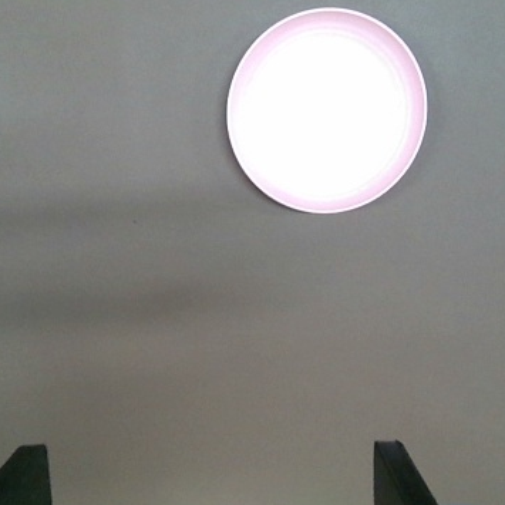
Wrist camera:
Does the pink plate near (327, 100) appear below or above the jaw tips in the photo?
Above.
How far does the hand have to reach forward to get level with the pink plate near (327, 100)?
About 40.6 cm.
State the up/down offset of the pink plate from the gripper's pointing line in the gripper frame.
Up 16.4 cm.
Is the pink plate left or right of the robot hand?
Right.
